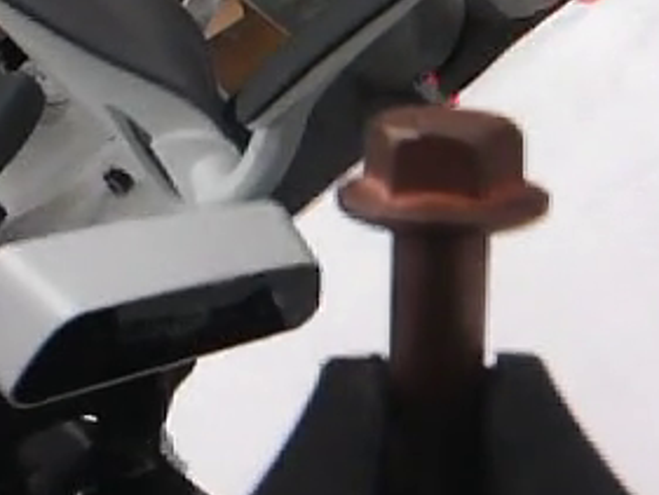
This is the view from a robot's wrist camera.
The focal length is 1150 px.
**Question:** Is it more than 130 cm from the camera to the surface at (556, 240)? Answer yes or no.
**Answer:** no

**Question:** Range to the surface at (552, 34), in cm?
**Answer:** 69.7 cm

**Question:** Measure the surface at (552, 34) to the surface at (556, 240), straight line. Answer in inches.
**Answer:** 7.4 in

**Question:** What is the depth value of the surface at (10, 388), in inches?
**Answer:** 7.5 in

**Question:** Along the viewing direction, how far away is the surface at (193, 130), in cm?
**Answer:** 119.4 cm

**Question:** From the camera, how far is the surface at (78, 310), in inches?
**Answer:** 7.3 in

